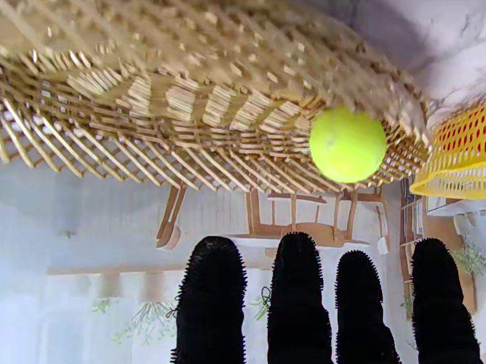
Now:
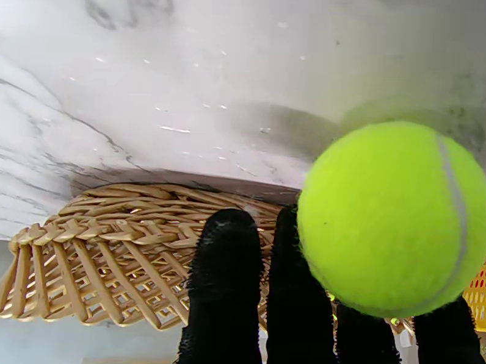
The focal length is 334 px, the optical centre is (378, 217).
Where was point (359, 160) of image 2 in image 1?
out of view
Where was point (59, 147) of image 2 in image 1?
out of view
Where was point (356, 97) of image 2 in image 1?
out of view
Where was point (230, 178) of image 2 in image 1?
out of view
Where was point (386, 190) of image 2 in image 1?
out of view
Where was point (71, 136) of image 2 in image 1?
out of view
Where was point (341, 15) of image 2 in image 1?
out of view
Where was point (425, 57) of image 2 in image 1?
out of view
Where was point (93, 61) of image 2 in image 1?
out of view
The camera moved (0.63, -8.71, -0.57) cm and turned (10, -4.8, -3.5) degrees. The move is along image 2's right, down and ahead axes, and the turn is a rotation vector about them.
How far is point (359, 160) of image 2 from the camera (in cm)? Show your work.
Match in image 1: out of view, so can't triangulate
Depth ≈ 8.0 cm
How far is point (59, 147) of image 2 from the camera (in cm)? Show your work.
Match in image 1: out of view, so can't triangulate
Depth ≈ 13.9 cm
